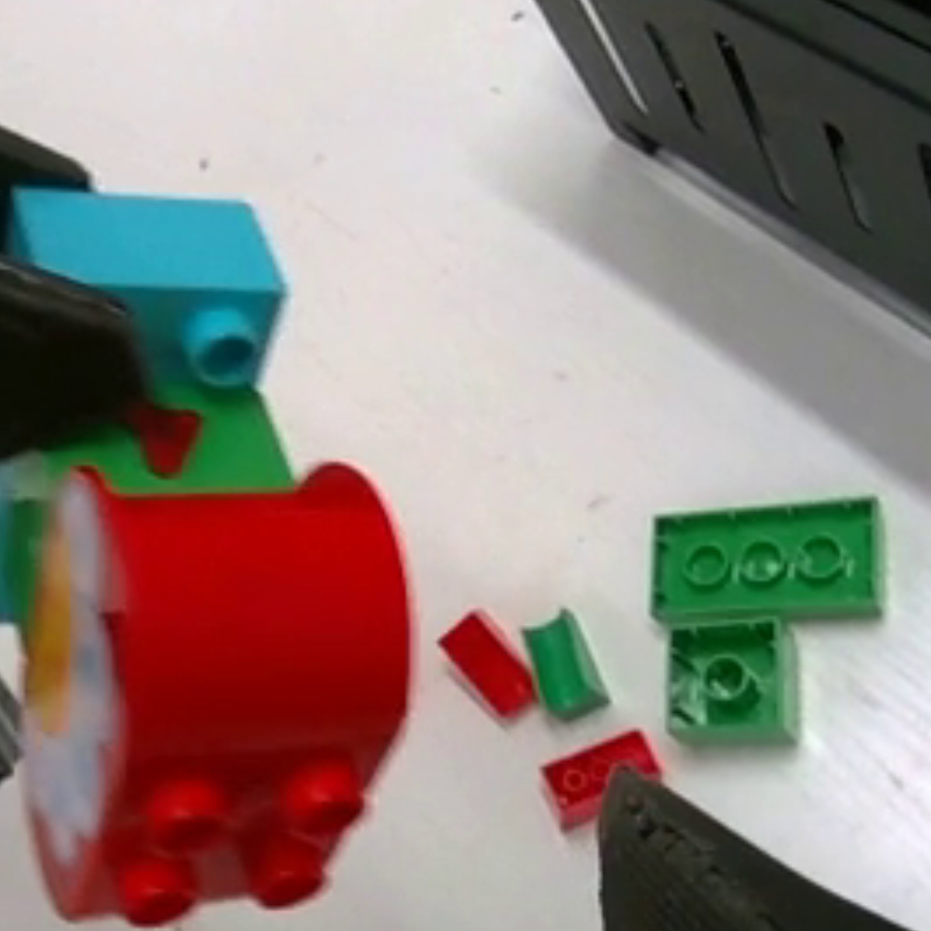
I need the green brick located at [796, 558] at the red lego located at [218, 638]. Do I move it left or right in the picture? left
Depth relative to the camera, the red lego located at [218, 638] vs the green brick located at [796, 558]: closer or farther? closer
